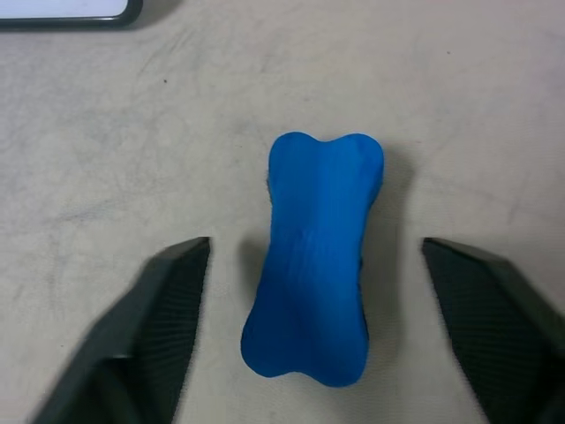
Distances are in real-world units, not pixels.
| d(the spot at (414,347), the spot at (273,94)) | 3.8 inches |
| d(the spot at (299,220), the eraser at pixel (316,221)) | 0.2 inches |
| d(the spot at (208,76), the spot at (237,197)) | 1.9 inches |
